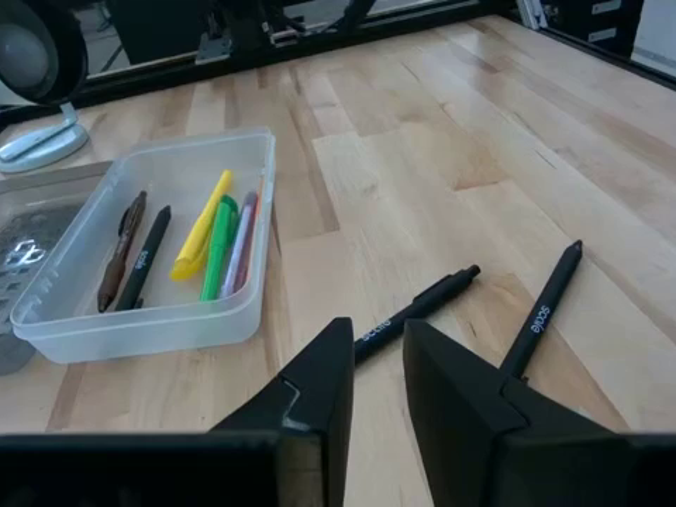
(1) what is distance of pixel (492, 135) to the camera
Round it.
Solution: Approximately 40cm
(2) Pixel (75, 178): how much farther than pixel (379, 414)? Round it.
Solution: Approximately 21cm
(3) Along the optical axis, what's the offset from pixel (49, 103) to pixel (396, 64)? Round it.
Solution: Approximately 9cm
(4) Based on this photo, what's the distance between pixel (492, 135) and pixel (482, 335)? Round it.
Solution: Approximately 23cm
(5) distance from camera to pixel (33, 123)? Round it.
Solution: Approximately 63cm
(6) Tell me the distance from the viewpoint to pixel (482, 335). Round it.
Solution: Approximately 24cm
